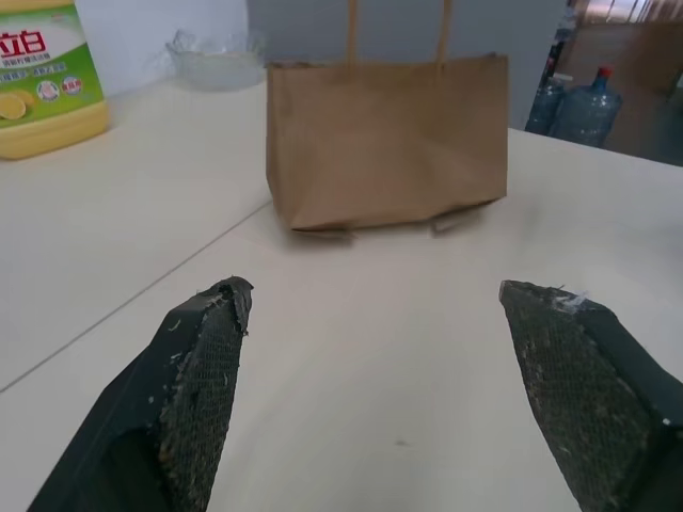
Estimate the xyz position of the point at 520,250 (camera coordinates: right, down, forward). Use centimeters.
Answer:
(16.0, -0.8, 38.0)

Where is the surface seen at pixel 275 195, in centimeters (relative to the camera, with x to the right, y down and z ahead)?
(-5.4, -5.1, 34.6)

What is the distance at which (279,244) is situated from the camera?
37.9 cm

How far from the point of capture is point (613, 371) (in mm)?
63

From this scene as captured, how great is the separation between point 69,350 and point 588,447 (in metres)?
0.31

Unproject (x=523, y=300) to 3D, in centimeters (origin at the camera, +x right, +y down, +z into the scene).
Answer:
(3.9, 0.9, 9.2)

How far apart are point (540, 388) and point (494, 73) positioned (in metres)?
0.33

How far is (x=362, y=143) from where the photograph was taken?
1.145ft

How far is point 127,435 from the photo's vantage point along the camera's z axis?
0.06 meters

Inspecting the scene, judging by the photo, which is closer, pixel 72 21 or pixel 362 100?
pixel 362 100

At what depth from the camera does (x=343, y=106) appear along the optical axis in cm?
33.5

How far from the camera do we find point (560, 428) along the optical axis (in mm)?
77

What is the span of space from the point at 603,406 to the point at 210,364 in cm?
6.5

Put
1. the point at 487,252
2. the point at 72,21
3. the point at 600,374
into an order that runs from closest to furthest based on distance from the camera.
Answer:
1. the point at 600,374
2. the point at 487,252
3. the point at 72,21

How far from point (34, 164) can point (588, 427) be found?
58.5 centimetres

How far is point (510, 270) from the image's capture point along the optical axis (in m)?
0.36

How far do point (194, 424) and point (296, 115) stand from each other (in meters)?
0.30

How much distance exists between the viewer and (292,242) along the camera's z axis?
380mm

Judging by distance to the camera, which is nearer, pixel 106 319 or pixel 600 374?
pixel 600 374

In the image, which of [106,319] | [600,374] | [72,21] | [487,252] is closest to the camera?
[600,374]

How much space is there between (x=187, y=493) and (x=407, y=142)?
13.07 inches

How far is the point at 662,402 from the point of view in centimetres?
5.7

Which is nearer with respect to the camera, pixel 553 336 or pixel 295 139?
pixel 553 336
